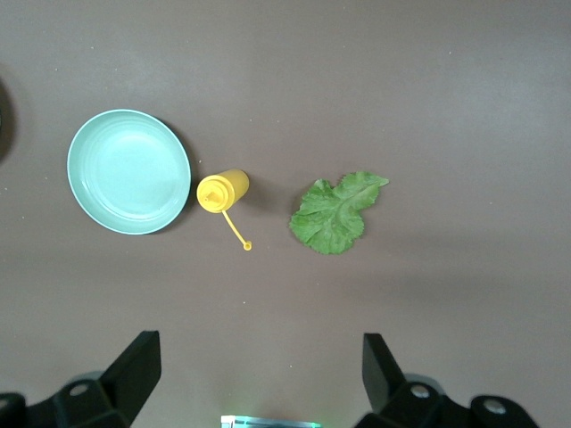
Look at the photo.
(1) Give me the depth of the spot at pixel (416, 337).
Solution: The camera is 0.615 metres from the spot at pixel (416, 337).
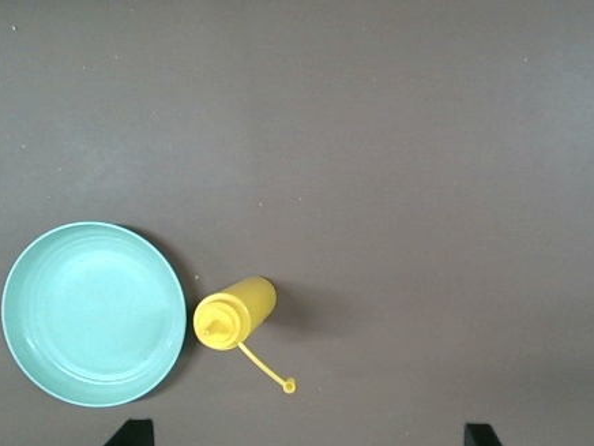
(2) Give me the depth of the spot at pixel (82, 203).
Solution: The camera is 0.598 metres from the spot at pixel (82, 203).
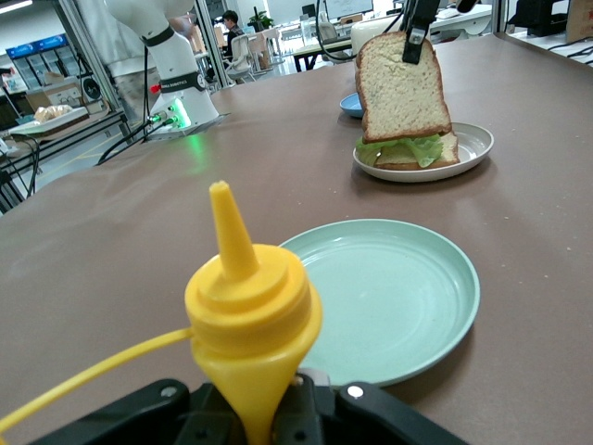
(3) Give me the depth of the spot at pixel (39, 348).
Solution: The camera is 0.355 metres from the spot at pixel (39, 348).
